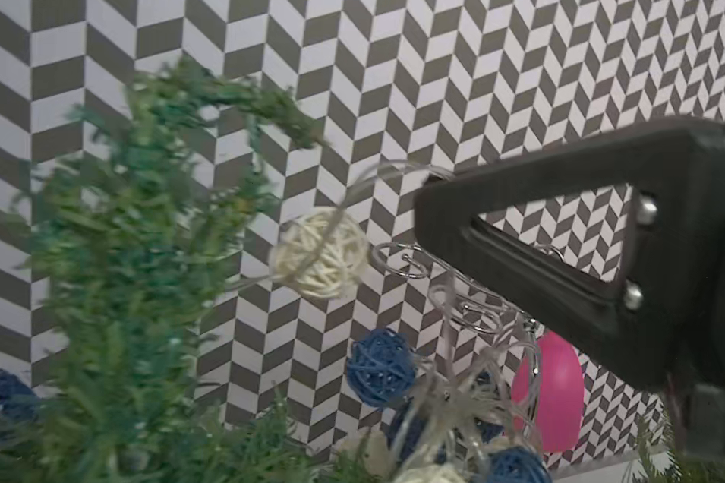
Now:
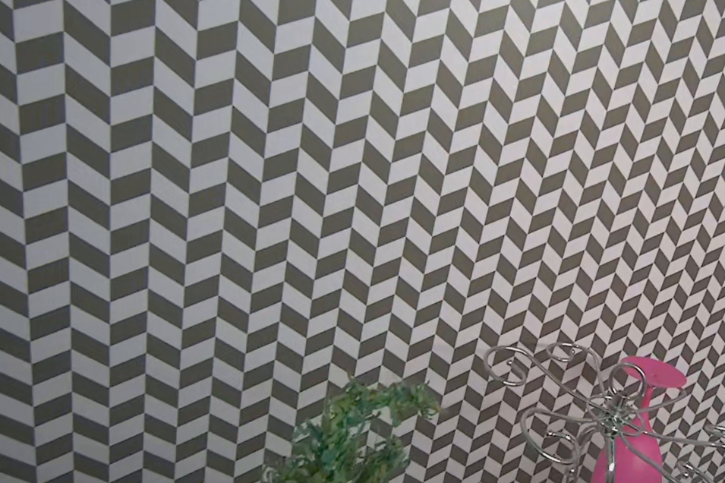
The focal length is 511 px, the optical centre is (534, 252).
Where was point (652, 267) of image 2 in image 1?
hidden
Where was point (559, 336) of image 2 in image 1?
hidden
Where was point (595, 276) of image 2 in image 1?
hidden
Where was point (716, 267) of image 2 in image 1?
hidden
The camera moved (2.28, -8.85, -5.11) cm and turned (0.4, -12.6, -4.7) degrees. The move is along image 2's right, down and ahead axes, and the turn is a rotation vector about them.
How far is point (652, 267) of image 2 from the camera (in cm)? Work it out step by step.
In image 1: hidden, so can't triangulate
Depth by eye ~ 64.0 cm
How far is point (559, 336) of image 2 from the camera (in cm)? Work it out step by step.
In image 1: hidden, so can't triangulate
Depth by eye ~ 62.7 cm
